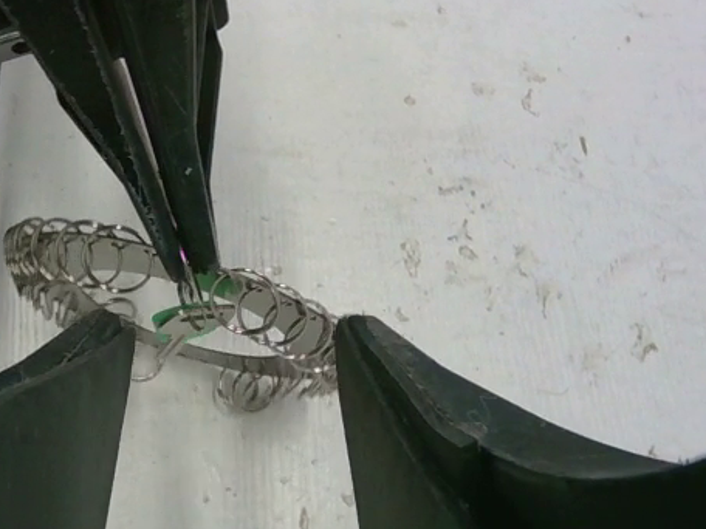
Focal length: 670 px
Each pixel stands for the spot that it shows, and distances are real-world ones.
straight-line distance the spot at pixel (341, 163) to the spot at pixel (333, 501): 18.1 centimetres.
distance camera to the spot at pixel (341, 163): 38.5 centimetres.
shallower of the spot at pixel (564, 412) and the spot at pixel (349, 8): The spot at pixel (564, 412).
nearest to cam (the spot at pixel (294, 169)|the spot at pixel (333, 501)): The spot at pixel (333, 501).
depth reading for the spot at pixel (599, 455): 8.2 centimetres.
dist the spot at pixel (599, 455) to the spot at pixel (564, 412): 30.0 centimetres.
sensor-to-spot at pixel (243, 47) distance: 39.7 centimetres.
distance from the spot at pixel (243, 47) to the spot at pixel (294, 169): 8.7 centimetres.
